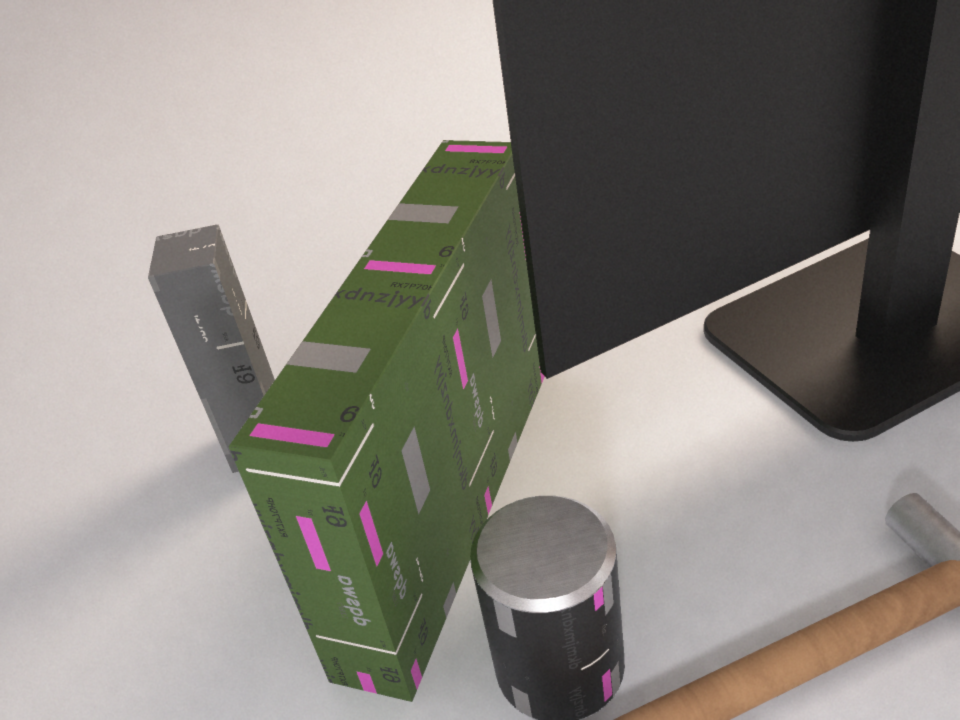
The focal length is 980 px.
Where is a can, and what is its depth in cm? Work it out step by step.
Position in the image: (551, 606)
Edge pixels: (482, 613), (620, 603)
Size in pixels = √((620 - 482)² + (613 - 603)²) = 138 px
True size ≈ 7.0 cm
Depth = focal length · true size / size in pixels = 980 · 7.0 / 138 = 49.7 cm
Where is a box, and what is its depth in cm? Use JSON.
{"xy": [211, 327], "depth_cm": 63.9}
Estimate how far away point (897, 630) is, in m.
0.53
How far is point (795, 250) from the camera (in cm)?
64.5
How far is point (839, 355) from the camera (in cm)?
71.5
